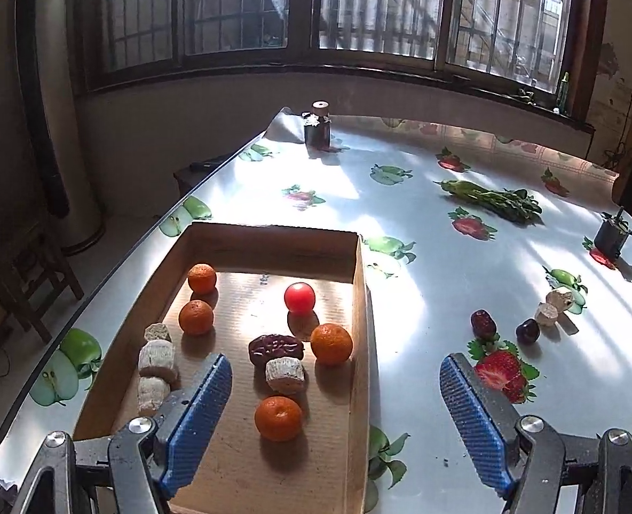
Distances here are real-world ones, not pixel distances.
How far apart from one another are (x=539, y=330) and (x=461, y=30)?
53.80 inches

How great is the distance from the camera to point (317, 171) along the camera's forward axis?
1.917ft

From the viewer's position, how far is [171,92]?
1.355m

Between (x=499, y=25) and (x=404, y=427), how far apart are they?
1.545 metres

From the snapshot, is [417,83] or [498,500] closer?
[498,500]

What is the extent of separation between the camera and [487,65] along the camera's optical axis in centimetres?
112.1

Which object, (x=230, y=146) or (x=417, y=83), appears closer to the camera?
(x=417, y=83)

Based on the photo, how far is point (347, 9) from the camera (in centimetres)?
113.5

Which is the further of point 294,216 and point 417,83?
point 417,83

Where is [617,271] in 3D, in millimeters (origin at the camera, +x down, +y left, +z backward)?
(19, -502, -376)

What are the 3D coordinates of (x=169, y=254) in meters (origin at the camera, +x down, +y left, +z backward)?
(-0.004, 0.159, -0.332)

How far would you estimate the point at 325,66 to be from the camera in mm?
1194

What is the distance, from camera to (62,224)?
1.462m

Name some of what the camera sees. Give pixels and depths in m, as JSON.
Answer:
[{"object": "cardboard box", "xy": [362, 336], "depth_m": 0.261}, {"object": "dark round fruit", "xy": [528, 331], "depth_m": 0.272}, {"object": "small red tomato-like fruit", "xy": [299, 297], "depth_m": 0.298}, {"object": "small dark pot", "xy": [613, 237], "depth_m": 0.390}, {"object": "dark wrinkled date", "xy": [275, 348], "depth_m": 0.252}, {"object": "red date", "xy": [483, 322], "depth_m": 0.283}]

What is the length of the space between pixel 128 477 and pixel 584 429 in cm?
34.0

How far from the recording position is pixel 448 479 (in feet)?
0.608

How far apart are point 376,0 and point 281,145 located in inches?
39.74

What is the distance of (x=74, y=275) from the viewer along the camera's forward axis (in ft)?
4.200
